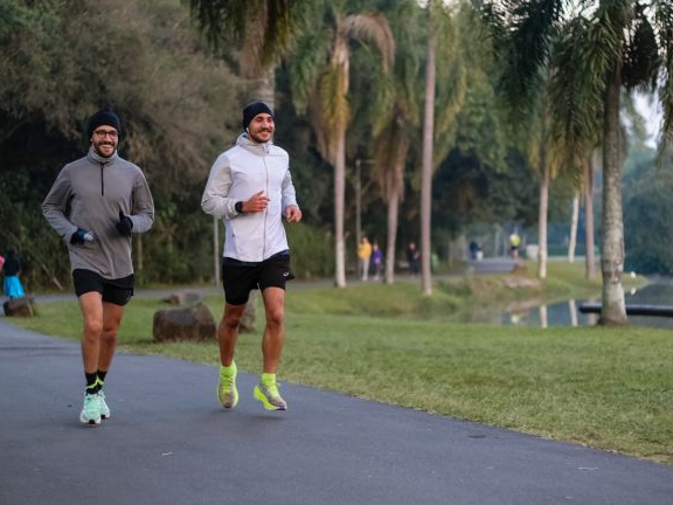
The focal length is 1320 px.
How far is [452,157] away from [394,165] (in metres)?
15.7

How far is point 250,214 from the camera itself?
9039 millimetres

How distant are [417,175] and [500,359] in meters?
44.0

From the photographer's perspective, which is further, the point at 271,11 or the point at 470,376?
the point at 271,11

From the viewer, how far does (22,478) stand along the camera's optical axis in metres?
6.68

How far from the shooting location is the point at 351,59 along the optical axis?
163ft

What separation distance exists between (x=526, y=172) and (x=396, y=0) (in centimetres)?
2351

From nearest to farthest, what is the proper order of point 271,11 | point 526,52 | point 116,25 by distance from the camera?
point 271,11, point 526,52, point 116,25

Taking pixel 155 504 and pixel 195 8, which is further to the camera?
pixel 195 8

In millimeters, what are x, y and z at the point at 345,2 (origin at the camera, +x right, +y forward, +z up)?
(258, 38875, 7354)

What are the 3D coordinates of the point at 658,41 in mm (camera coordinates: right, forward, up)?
(5619, 23016, 3681)

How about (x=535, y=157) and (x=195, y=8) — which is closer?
(x=195, y=8)

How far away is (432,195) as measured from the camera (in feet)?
222

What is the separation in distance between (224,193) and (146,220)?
1.96ft

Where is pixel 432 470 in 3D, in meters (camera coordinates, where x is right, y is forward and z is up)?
(0.51, 7.04, -1.16)

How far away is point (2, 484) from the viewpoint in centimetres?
654

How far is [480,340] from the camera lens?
843 inches

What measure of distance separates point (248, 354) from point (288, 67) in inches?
1413

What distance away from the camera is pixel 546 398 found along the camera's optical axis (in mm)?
11461

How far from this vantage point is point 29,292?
4091 centimetres

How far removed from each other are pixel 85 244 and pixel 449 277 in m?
54.5

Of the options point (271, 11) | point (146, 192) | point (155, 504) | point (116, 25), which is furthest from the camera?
point (116, 25)

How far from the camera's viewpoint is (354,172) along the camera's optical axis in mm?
61281
